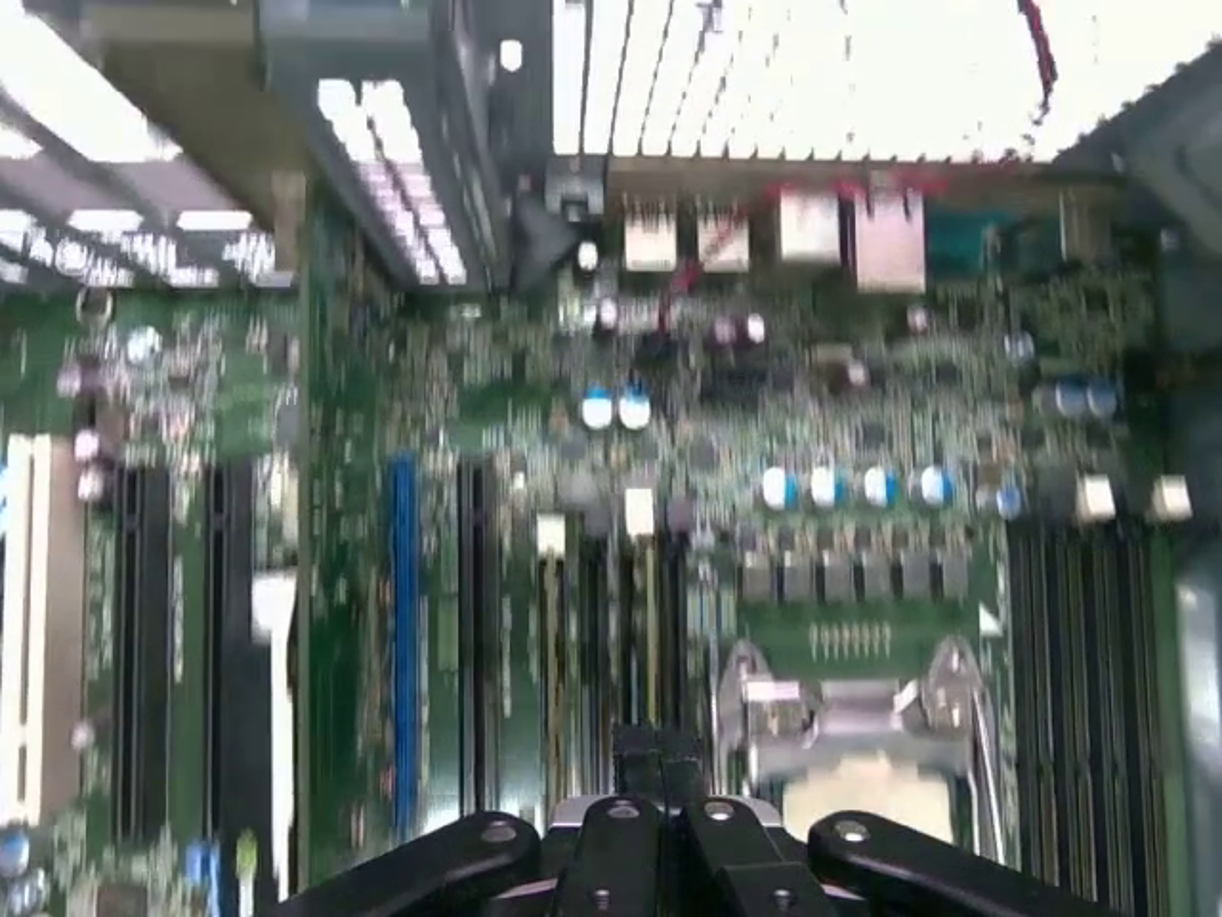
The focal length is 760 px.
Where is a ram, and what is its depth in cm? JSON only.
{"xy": [44, 558], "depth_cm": 17.2}
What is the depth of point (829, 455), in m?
0.20
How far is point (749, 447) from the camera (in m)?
0.20
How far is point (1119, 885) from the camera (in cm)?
19.5
